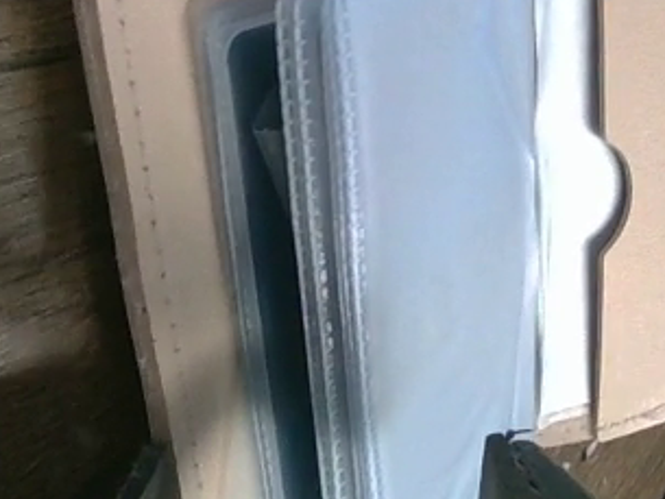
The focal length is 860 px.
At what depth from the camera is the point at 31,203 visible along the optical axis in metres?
0.086

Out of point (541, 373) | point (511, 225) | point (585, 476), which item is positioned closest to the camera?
point (511, 225)

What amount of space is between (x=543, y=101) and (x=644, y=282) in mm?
46

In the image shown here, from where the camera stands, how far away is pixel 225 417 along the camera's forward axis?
0.103m

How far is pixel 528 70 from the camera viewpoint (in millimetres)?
132

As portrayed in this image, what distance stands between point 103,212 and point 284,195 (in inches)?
0.81

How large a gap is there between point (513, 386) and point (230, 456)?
0.184ft

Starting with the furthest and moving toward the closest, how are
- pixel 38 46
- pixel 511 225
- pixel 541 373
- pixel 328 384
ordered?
pixel 541 373 → pixel 511 225 → pixel 328 384 → pixel 38 46

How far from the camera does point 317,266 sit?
0.098m

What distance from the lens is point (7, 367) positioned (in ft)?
0.288

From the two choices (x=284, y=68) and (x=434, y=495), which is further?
(x=434, y=495)

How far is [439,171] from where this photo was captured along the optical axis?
4.31 inches

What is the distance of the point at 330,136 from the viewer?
0.092 meters

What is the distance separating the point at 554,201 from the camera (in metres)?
0.150

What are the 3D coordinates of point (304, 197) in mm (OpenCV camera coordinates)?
(-3, -6, 95)

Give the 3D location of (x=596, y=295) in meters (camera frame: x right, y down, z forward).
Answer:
(0.049, 0.008, 0.161)

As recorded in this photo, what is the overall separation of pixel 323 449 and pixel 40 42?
5.9 cm

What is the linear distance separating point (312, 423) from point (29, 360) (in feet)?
0.125

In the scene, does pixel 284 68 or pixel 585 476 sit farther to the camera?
pixel 585 476

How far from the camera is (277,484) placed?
0.111 metres

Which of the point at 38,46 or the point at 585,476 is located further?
the point at 585,476

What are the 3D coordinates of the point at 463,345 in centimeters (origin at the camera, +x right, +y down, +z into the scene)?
(1.9, 1.4, 12.3)
